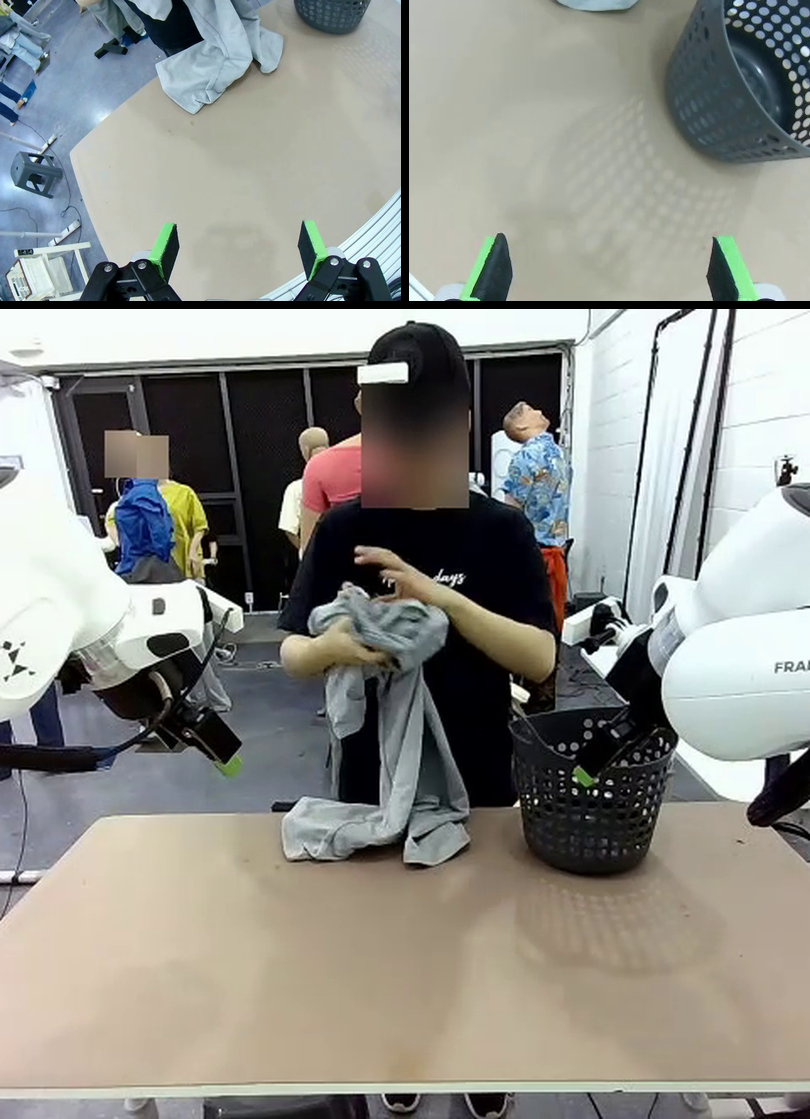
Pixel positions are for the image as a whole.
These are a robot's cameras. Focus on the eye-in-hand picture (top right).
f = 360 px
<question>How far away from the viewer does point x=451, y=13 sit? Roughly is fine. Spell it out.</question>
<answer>forty-three centimetres</answer>
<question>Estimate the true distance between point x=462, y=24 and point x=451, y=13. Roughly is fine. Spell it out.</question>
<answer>three centimetres</answer>
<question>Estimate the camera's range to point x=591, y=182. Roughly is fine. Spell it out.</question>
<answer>forty-three centimetres</answer>
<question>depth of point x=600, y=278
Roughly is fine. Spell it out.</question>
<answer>forty centimetres</answer>
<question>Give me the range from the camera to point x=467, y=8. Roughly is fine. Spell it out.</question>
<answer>forty-four centimetres</answer>
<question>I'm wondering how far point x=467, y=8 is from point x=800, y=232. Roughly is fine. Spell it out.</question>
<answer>fifty-eight centimetres</answer>
